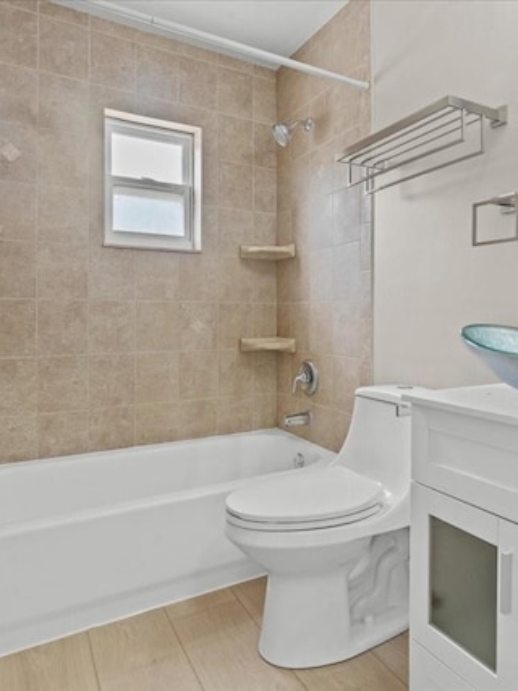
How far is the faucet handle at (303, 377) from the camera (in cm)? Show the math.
Opposite edges: (307, 360), (307, 395)
Physical size ≈ 18.3 cm
Size in pixels = 395 - 360 = 35 px
Focal length ≈ 510 px
Depth = focal length · physical size / size in pixels = 510 · 18.3 / 35 = 266.7 cm
